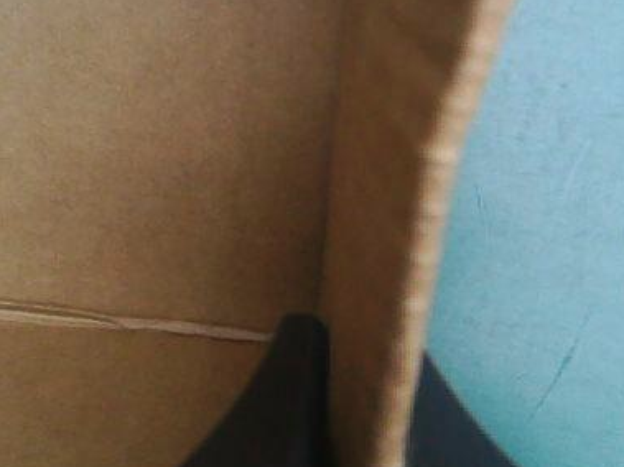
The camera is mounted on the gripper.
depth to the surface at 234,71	0.176 m
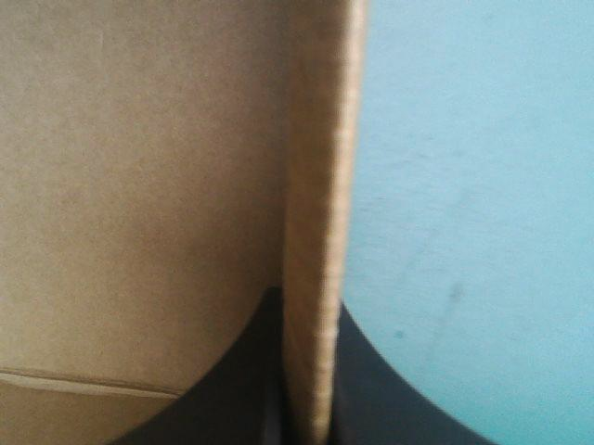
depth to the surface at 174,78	0.157 m
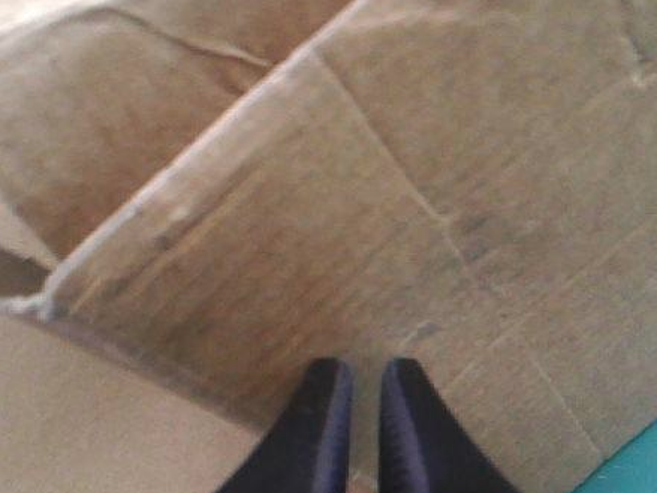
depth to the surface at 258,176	0.096 m
